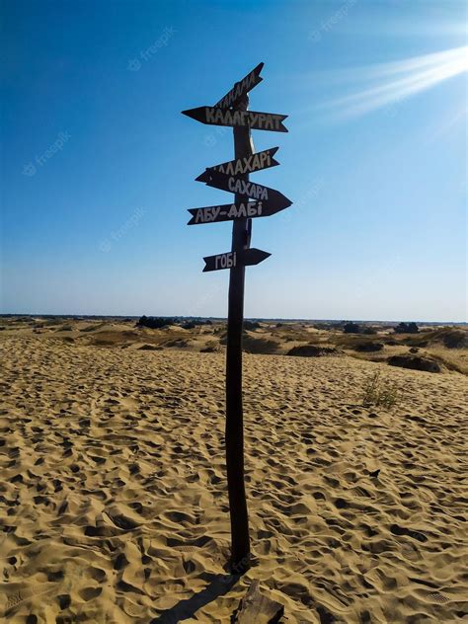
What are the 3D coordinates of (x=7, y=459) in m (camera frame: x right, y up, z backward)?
(-3.11, -2.02, -5.19)

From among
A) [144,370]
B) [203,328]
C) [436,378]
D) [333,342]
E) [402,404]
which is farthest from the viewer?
[203,328]

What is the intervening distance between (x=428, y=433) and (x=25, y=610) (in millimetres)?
6825

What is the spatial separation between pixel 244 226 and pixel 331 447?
14.8ft

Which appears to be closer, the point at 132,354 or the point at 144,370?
the point at 144,370

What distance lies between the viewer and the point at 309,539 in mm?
3764

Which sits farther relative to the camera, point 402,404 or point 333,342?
point 333,342

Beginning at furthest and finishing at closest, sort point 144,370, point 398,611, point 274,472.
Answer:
point 144,370 > point 274,472 > point 398,611

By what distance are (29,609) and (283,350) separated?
23.4 m

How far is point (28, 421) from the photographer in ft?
21.9

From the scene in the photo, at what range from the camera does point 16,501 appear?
4219 mm

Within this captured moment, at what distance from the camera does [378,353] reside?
79.7ft

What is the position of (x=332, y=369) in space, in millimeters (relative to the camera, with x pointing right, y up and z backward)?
(3957, -2326, -15258)

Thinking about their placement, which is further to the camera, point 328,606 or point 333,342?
point 333,342

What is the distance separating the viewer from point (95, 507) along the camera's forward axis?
13.6 feet

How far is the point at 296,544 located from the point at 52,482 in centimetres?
301

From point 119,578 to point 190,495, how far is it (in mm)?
1451

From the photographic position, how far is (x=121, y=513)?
4.03 meters

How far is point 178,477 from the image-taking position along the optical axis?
4953mm

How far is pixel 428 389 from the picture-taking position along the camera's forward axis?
1189 cm

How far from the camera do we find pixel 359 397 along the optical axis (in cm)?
991

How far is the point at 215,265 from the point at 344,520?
313 cm

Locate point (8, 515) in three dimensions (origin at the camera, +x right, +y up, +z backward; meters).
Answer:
(-2.35, -2.12, -3.95)
